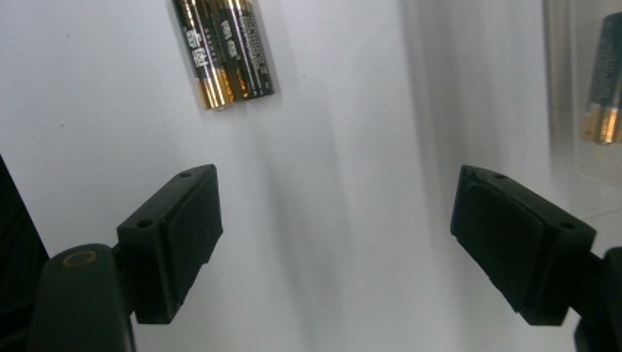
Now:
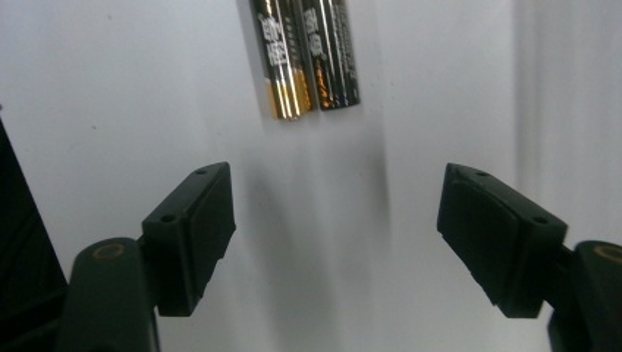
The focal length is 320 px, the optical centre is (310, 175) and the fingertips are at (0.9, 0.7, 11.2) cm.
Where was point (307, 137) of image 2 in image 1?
[238, 123]
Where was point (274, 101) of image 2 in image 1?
[203, 95]
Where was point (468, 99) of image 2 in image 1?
[371, 85]
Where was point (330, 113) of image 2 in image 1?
[253, 102]
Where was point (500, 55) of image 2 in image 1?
[394, 47]
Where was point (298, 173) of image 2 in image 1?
[236, 157]
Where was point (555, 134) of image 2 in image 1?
[447, 113]
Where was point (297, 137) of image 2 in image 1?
[229, 123]
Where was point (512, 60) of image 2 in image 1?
[404, 52]
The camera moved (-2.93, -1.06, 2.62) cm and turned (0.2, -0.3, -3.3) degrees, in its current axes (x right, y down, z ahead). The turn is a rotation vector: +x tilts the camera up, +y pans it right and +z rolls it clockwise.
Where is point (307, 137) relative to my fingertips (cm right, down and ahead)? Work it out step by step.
In image 1: (238, 123)
Lens distortion: small
Without the rotation = (238, 123) rotated by (-0.2, 0.3, 3.3) degrees = (243, 120)
Disparity in x = 243 - 307 = -64 px
Pixels from centre = 243 - 310 = -67 px
Depth = (focal length · move right - pixels from centre · move ahead) / disparity = (320 · (-2.93) - (-67) · 2.62) / (-64) = (-937.6 - (-175.54)) / (-64) = -762.06 / (-64) = 11.9 cm
Right of the camera = (x - centre x) · depth / focal length = (307 - 310) · 11.9 / 320 = -0.1 cm
Down from the camera = (y - centre y) · depth / focal length = (137 - 175) · 11.9 / 320 = -1.4 cm
Offset = (right, down, depth) - fingertips = (-0.1, -1.4, 11.9) - (0.9, 0.7, 11.2) = (-1.0, -2.1, 0.7) cm
Would closing now pinch that exact spot? maybe
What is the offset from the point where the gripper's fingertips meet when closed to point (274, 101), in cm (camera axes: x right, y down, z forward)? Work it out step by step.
In image 1: (203, 95)
Lens distortion: small
Without the rotation = (203, 95) rotated by (-0.2, 0.3, 3.3) degrees = (210, 90)
Disparity in x = 210 - 274 = -64 px
Pixels from centre = 210 - 310 = -100 px
Depth = (focal length · move right - pixels from centre · move ahead) / disparity = (320 · (-2.93) - (-100) · 2.62) / (-64) = (-937.6 - (-262)) / (-64) = -675.6 / (-64) = 10.6 cm
Right of the camera = (x - centre x) · depth / focal length = (274 - 310) · 10.6 / 320 = -1.2 cm
Down from the camera = (y - centre y) · depth / focal length = (101 - 175) · 10.6 / 320 = -2.5 cm
Offset = (right, down, depth) - fingertips = (-1.2, -2.5, 10.6) - (0.9, 0.7, 11.2) = (-2.1, -3.2, -0.6) cm
Would closing now pinch that exact spot? no
